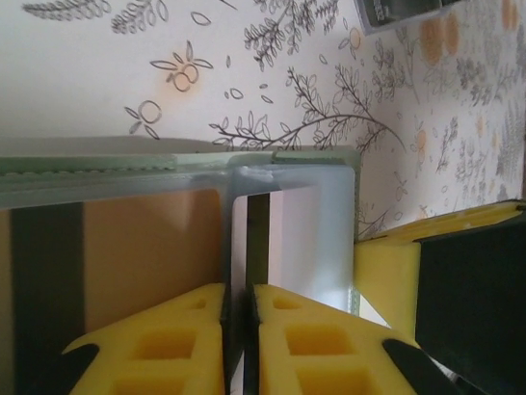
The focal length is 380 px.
To have my jaws aim straight at the orange card at <148, 250>, which way in my camera view: up or down?
=> up
left or right to line up w/ the orange card at <148, 250>?
=> left
